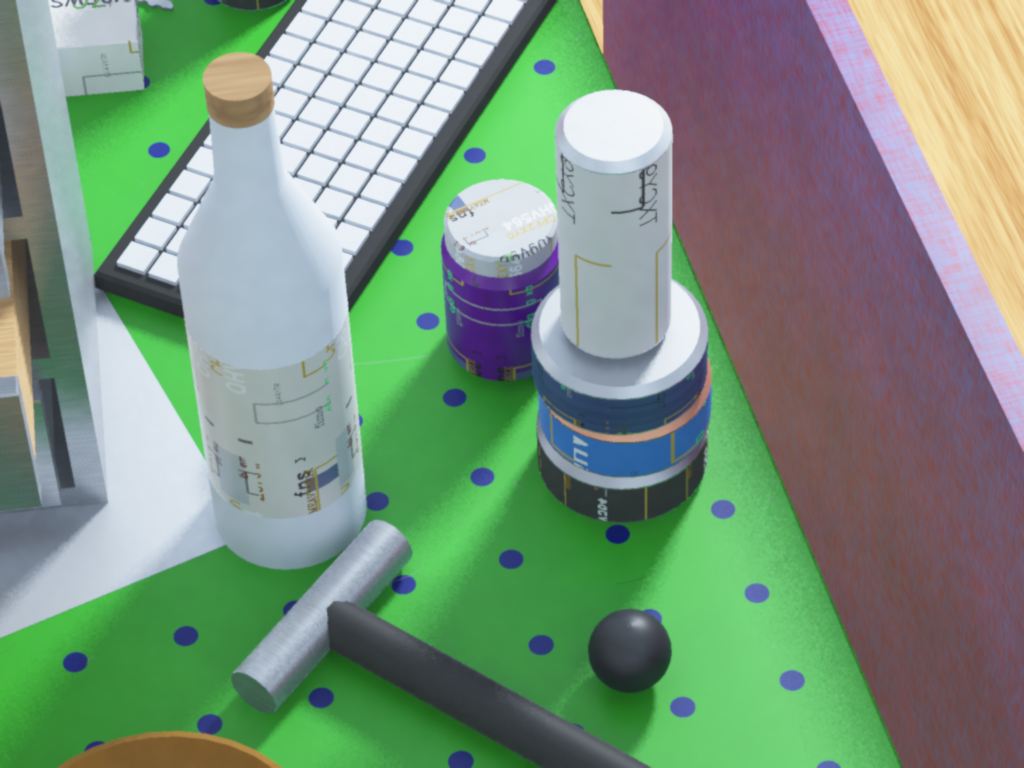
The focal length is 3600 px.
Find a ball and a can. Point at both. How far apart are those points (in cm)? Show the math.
Ball: pixel (629, 650), depth ≈ 168.5 cm
Can: pixel (614, 222), depth ≈ 163.5 cm
Difference across the image ≈ 19.8 cm
Depth difference = 168.5 − 163.5 = 5.0 cm
Straight-line distance = √(difference across the image² + depth difference²) = √(19.8² + 5.0²) = 20.4 cm
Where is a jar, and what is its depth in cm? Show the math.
Location: (497, 275)
Opposite edges: (500, 180), (500, 380)
Apparent span = 380 − 180 = 200 px
Real span ≈ 10.4 cm
Depth = focal length × real span ÷ apparent span = 3600 × 10.4 ÷ 200 = 187.2 cm
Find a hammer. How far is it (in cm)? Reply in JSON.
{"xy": [405, 661], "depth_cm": 170.0}
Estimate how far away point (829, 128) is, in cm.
185.6
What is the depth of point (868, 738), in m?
1.69
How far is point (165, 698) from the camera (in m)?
1.72
